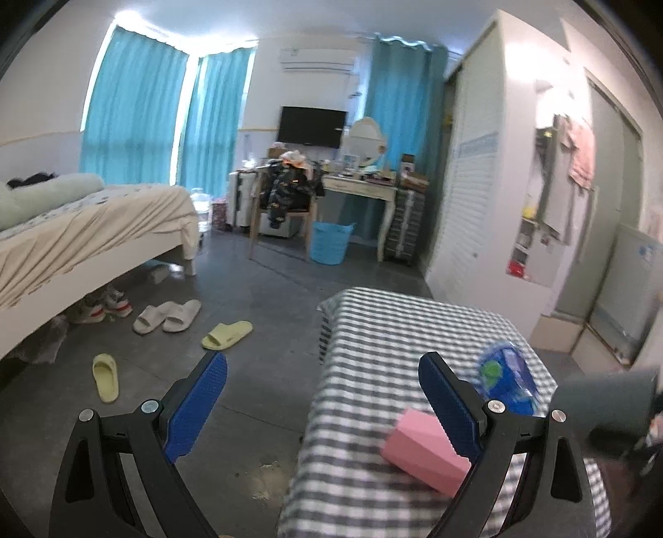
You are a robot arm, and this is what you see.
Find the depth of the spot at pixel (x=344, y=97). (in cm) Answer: Roughly 220.6 cm from the viewpoint.
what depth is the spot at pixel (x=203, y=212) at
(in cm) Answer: Roughly 247.3 cm from the viewpoint.
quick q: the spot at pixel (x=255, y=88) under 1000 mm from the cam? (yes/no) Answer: no
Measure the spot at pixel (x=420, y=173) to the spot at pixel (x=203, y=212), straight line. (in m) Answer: 2.346 m
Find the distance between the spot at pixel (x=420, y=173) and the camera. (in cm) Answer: 235.1 cm, roughly.
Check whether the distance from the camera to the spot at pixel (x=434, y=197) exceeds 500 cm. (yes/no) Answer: no
